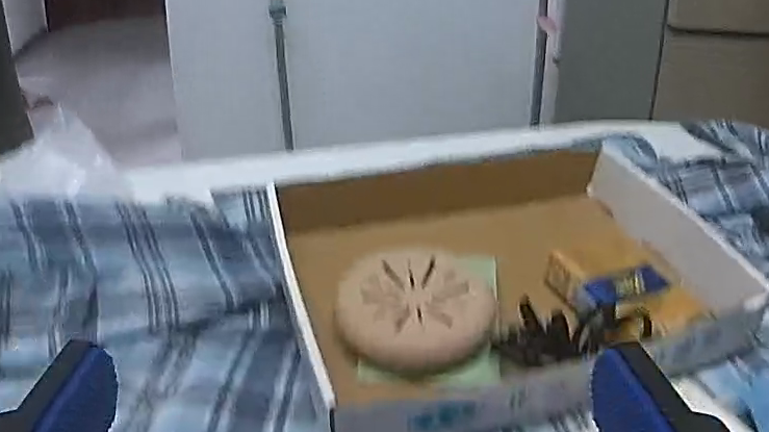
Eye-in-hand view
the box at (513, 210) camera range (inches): 17
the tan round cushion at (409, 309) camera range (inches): 12
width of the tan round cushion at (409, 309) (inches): 3
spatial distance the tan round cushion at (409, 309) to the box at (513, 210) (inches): 6
